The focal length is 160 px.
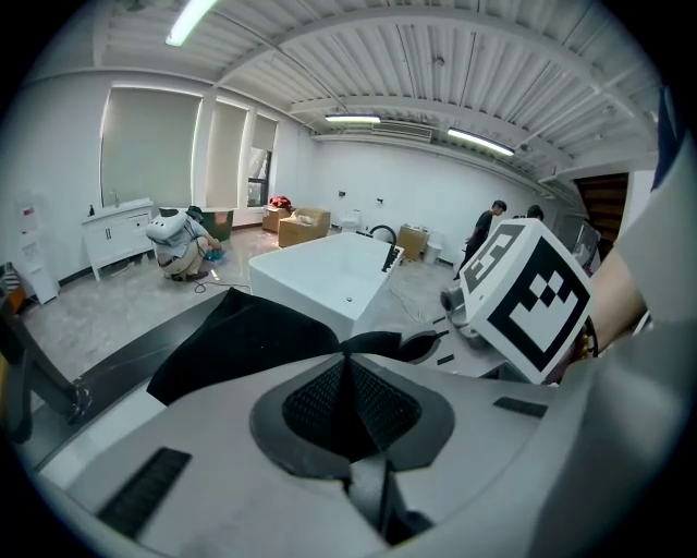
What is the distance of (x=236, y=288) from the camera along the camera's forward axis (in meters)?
1.559

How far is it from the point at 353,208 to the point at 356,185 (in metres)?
0.656

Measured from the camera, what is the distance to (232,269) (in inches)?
73.02

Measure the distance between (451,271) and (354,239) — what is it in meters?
2.850

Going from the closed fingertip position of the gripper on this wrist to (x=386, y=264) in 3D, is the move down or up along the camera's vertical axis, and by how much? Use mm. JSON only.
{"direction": "up", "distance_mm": 130}

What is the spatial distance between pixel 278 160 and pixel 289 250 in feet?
12.553

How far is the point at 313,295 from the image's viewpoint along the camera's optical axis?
735 millimetres

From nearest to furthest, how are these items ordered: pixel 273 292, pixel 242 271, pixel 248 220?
1. pixel 273 292
2. pixel 242 271
3. pixel 248 220

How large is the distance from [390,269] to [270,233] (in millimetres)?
3098

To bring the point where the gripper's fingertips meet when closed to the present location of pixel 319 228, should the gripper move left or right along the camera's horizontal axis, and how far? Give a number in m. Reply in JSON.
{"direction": "left", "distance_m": 0.461}

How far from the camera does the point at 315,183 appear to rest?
468.9 cm

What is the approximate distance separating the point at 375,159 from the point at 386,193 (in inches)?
38.35

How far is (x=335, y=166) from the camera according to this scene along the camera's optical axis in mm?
4268

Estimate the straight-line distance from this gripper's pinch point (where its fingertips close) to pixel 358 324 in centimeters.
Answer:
65.2

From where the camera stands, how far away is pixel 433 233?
3.720 m

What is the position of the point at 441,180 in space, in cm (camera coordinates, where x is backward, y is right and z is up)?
(-335.2, 236.6, 232.7)

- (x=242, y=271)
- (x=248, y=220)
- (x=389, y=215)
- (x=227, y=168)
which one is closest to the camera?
(x=242, y=271)

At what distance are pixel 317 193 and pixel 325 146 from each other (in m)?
1.461

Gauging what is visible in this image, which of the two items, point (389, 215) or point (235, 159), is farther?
point (389, 215)

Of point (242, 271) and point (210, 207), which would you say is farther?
point (210, 207)

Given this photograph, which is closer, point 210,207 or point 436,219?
point 210,207

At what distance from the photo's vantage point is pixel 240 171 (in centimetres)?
285.4

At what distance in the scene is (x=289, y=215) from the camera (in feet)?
11.168

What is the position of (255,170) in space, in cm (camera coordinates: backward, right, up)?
(-335.4, -221.7, 259.0)

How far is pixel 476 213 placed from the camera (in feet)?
10.618

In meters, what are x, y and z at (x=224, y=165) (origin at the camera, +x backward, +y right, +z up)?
(-2.482, -2.415, 2.216)

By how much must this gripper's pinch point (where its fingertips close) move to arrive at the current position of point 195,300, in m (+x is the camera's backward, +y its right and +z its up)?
(-1.124, -1.435, -0.187)
